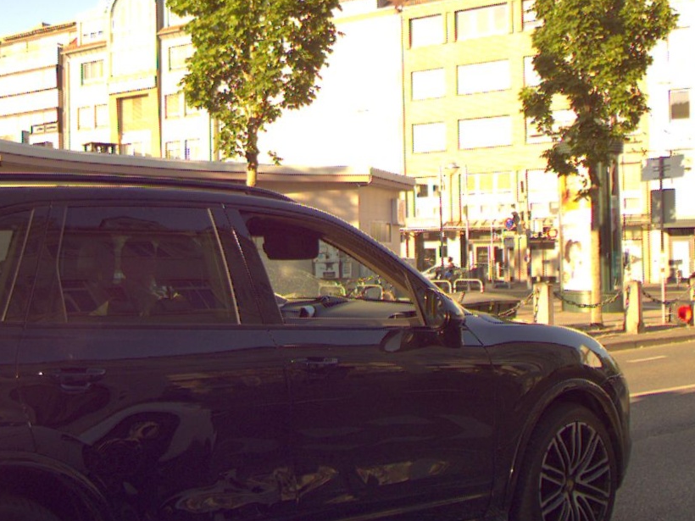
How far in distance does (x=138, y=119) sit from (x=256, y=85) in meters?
49.4

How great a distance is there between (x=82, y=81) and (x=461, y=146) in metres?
29.3

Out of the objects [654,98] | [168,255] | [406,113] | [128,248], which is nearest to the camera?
[128,248]

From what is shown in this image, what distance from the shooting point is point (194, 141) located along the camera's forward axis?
198ft

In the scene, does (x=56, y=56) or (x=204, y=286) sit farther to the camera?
(x=56, y=56)

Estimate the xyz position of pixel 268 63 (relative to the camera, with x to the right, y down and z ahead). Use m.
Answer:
(-1.19, -2.78, 12.18)

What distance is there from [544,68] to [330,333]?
15.9 meters

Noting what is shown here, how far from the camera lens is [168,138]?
2311 inches

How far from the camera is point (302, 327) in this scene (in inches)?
129

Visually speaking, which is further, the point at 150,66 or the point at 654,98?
the point at 150,66

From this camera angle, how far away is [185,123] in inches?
2285

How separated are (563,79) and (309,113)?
127 feet

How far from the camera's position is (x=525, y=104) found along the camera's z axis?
19331 mm

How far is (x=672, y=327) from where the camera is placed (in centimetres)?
1801

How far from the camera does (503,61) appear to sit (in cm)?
5075

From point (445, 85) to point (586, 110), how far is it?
1372 inches

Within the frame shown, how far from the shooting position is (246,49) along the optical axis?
12.3 metres

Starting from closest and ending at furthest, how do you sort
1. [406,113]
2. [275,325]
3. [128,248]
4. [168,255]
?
[128,248], [275,325], [168,255], [406,113]

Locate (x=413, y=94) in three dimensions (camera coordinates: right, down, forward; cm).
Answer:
(373, -981, 5262)

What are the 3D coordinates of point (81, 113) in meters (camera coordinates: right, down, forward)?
(-20.53, -10.92, 61.77)

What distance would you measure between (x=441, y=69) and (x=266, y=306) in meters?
49.6

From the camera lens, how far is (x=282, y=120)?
55.9 metres

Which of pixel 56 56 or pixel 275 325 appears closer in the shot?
pixel 275 325
